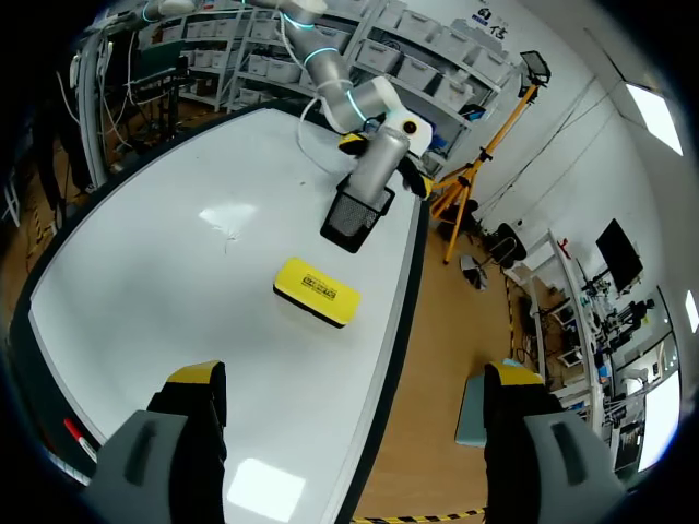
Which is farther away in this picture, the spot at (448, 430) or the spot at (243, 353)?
the spot at (448, 430)
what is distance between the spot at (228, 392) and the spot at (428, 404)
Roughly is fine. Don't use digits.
one hundred twenty-one centimetres
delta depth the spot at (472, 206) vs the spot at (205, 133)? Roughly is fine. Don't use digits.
one hundred forty-one centimetres
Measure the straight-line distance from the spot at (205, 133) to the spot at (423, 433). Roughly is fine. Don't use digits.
one hundred fifty-four centimetres
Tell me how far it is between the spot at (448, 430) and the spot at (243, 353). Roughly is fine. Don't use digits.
one hundred thirty-three centimetres
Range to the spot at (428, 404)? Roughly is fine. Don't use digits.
one hundred eight centimetres
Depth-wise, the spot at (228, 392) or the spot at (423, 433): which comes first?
the spot at (228, 392)
